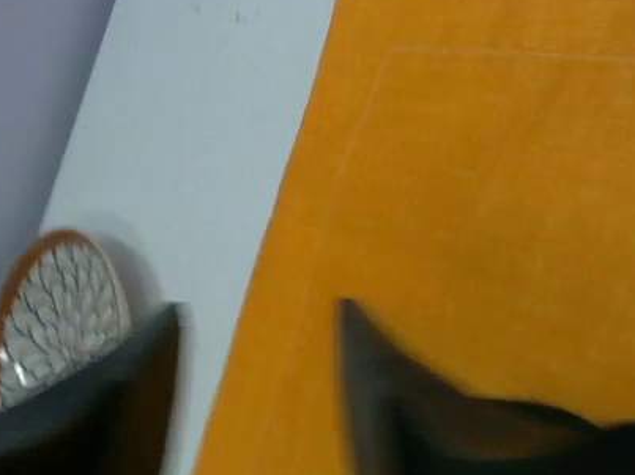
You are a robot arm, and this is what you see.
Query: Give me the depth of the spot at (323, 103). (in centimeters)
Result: The spot at (323, 103) sits about 35.6 cm away.
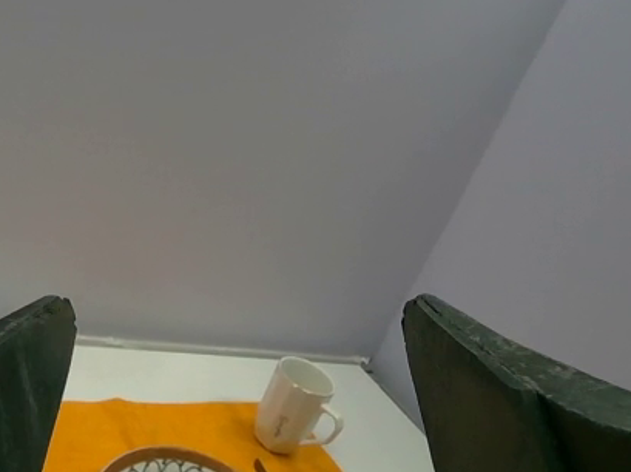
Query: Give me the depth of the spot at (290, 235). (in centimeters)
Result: The spot at (290, 235) sits about 97.6 cm away.
